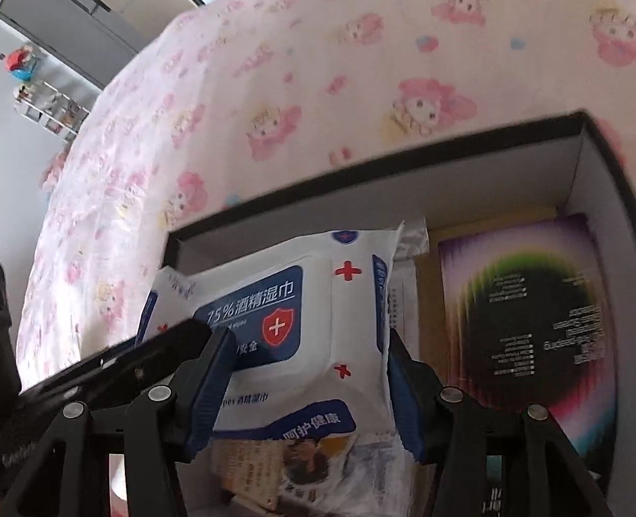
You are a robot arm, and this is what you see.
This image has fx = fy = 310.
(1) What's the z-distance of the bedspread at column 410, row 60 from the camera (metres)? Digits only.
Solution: 0.282
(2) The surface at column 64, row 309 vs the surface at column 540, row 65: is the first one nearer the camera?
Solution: No.
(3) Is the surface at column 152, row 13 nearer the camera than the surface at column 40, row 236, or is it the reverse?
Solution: surface at column 40, row 236
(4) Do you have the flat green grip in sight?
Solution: No.
